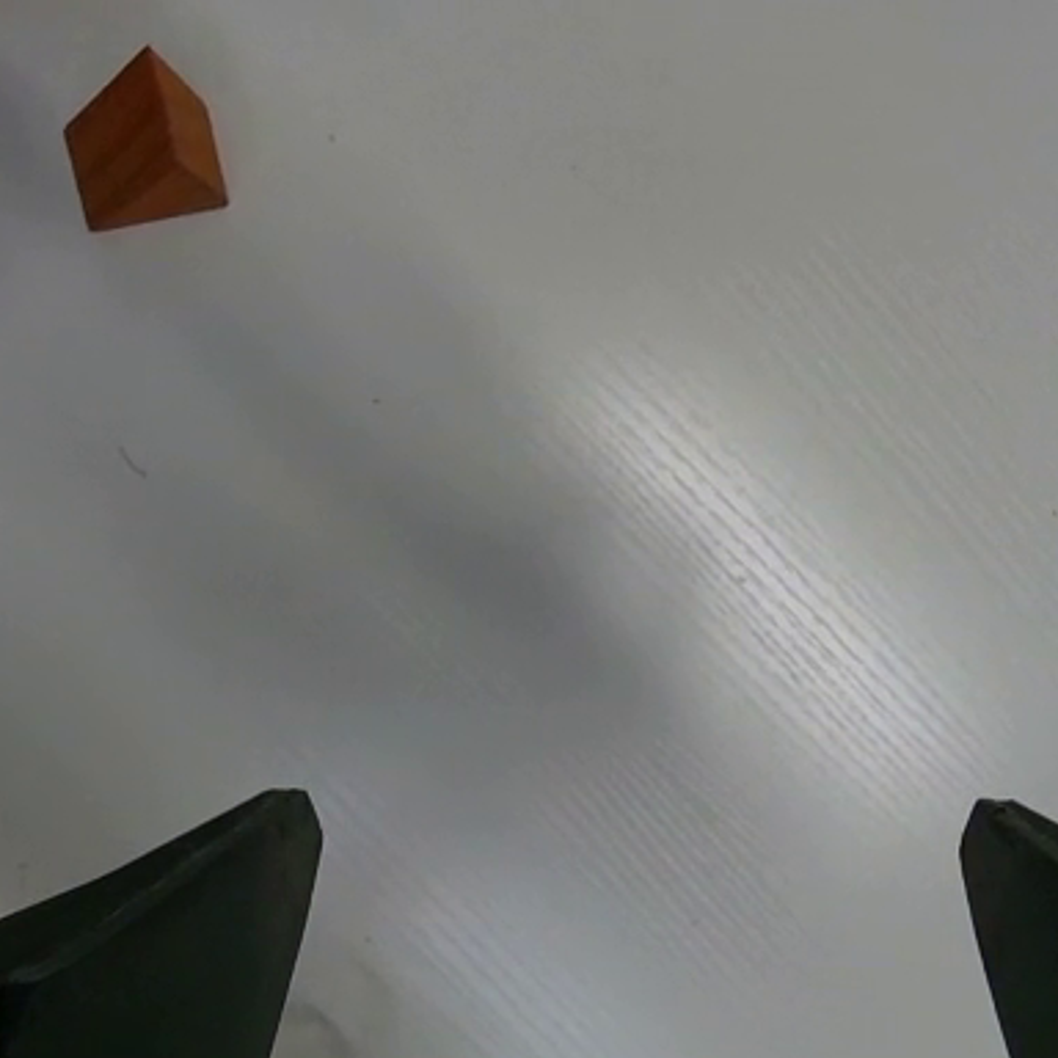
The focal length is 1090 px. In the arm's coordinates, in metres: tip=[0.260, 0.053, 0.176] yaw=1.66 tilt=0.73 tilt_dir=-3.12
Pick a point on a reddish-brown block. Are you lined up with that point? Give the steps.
Reddish-brown block: at (144, 155)
Spot straight below the gripper: (603, 662)
Gap right in the picture ≈ -0.120 m
Gap up in the picture ≈ 0.141 m
Picture right, in the arm's axes = (cos(yaw), sin(yaw)) = (cos(1.66), sin(1.66)) = (-0.089, 0.996)
Picture up, in the arm's axes = (-sin(yaw), cos(yaw)) = (-0.996, -0.089)
Move = gap right × picture right + gap up × picture up = -0.120 × (-0.089, 0.996) + 0.141 × (-0.996, -0.089) = (-0.130, -0.132) m
Goal = tip + move = (0.260, 0.053) + (-0.130, -0.132) = (0.130, -0.079) m
Length of the move = √((-0.130)² + (-0.132)²) = 0.185 m
Lined up (within 0.02 m)? 0.185 ≥ 0.02, so no
